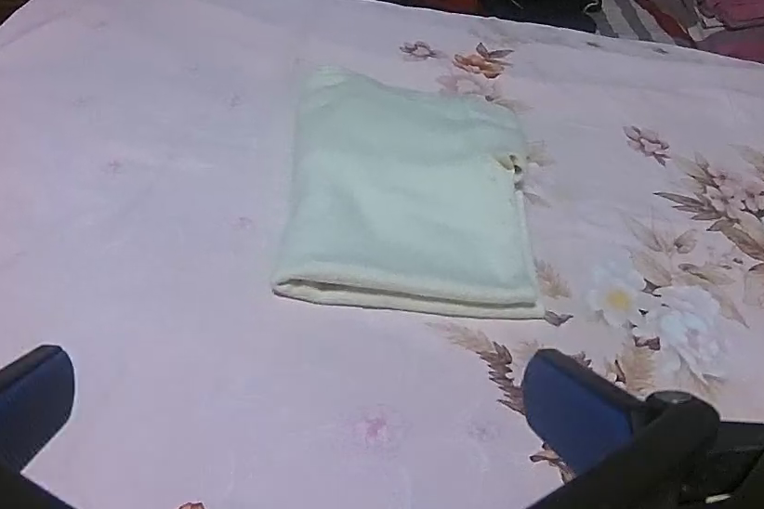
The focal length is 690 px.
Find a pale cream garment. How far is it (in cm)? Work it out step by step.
Position in the image: (407, 201)
Edges: (290, 183), (523, 205)
Apparent span = √((523 − 290)² + (205 − 183)²) = 234 px
Actual span ≈ 17.5 cm
Distance = focal length × actual span / apparent span = 690 × 17.5 / 234 = 51.6 cm
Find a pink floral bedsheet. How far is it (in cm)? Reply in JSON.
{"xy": [40, 163], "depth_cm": 54.7}
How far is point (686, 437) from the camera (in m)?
0.082
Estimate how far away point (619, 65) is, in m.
0.771
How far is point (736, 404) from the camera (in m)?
0.379
